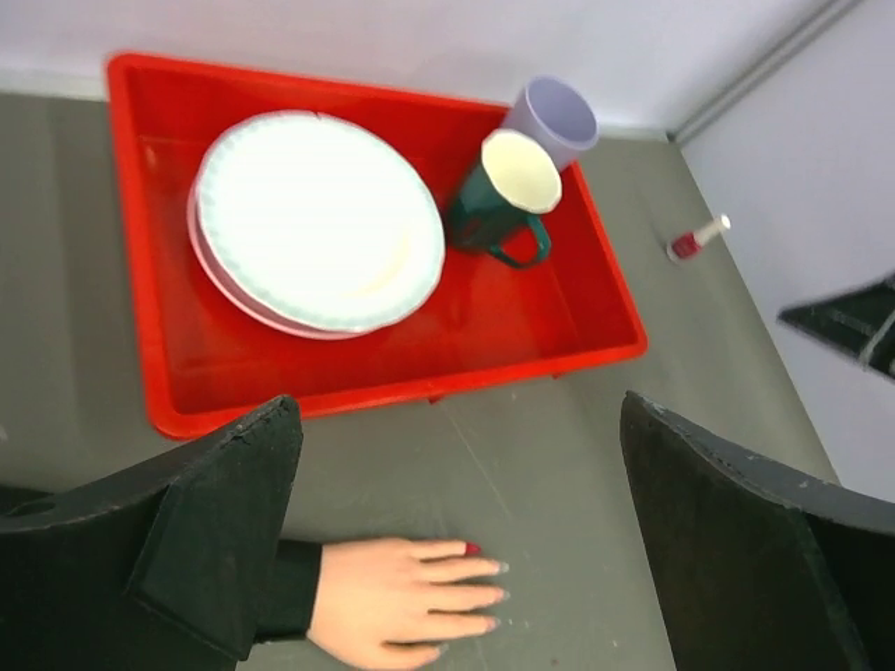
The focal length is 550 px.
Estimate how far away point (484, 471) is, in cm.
49.4
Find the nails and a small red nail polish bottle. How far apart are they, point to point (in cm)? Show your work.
Nails: at (471, 550), depth ≈ 44.1 cm
Small red nail polish bottle: at (697, 239), depth ≈ 72.7 cm
Offset across the image ≈ 43.3 cm
Depth offset = 72.7 - 44.1 = 28.6 cm
Total distance = √(offset across the image² + depth offset²) = √(43.3² + 28.6²) = 51.9 cm
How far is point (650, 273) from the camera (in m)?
0.712
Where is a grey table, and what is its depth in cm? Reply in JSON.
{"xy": [560, 475], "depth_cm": 52.9}
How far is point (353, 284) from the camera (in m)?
0.464
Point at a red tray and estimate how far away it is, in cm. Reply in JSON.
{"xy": [392, 399], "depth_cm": 39.4}
